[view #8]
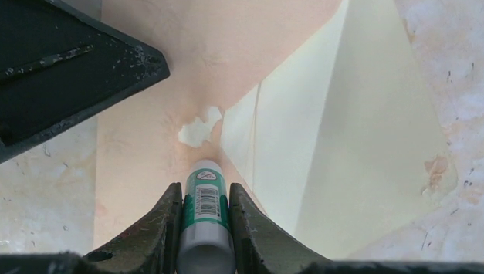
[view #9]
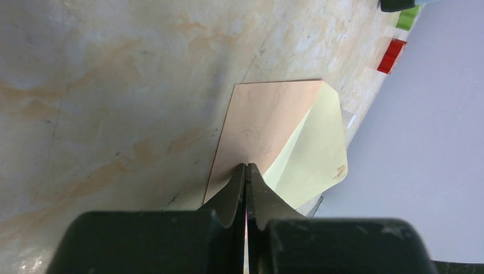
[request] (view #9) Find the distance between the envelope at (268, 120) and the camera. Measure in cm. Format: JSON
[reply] {"value_cm": 15.0}
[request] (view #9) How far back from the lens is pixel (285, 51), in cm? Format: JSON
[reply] {"value_cm": 12.6}
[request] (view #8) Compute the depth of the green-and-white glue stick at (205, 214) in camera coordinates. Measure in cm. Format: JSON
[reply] {"value_cm": 11.6}
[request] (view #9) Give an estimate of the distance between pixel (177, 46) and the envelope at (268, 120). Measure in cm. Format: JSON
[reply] {"value_cm": 8.6}
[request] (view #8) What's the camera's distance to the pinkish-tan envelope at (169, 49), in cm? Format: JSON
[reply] {"value_cm": 15.8}
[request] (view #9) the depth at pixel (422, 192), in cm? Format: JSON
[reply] {"value_cm": 60.3}
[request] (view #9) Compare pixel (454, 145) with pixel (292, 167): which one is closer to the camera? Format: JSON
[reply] {"value": "pixel (292, 167)"}
